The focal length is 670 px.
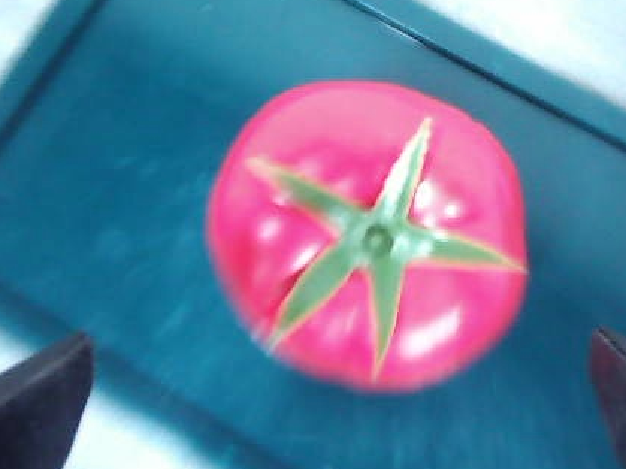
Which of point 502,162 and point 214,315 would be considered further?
point 214,315

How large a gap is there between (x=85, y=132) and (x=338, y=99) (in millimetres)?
105

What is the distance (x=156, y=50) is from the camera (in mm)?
225

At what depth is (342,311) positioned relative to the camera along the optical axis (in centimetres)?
15.0

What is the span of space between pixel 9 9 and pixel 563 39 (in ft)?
0.62

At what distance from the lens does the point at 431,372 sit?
0.513ft

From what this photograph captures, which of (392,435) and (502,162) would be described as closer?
(502,162)

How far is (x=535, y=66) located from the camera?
213mm

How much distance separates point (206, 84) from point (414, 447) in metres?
0.13

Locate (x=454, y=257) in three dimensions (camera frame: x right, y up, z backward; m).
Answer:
(0.031, -0.005, -0.147)

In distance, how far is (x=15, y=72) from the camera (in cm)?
22.5

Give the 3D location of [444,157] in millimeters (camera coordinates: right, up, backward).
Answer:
(30, 17, -149)

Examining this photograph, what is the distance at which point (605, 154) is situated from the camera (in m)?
0.21

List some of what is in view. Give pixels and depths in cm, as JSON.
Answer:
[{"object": "tomato", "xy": [366, 235], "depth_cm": 14.7}]

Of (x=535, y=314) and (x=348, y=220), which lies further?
(x=535, y=314)

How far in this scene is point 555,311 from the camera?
0.674 ft

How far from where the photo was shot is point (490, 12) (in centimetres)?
22.0

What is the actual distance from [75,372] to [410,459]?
117 mm
